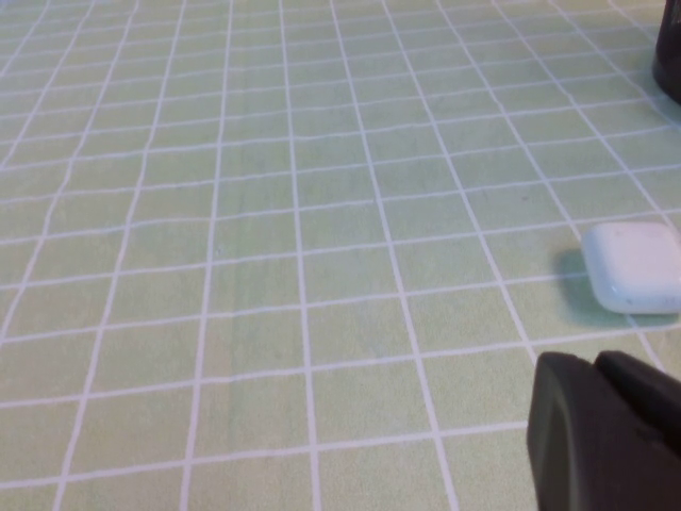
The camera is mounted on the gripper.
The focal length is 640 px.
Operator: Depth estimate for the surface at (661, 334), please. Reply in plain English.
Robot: The surface at (661, 334) sits about 11.1 inches away.
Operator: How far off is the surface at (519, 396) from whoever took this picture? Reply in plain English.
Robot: Around 10.3 inches.
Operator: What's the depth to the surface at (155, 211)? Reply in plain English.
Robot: Approximately 14.8 inches.
